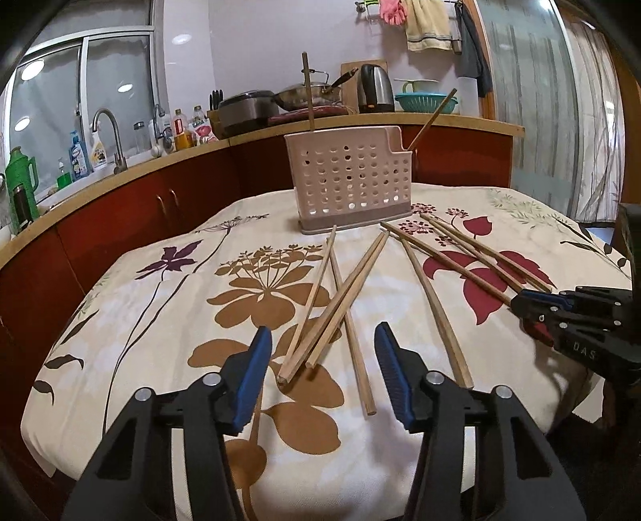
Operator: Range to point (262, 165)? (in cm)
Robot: around 92.6cm
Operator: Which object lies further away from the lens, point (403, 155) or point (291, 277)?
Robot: point (403, 155)
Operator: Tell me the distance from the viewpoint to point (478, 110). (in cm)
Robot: around 73.7cm
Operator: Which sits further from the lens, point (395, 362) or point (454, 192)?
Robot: point (454, 192)
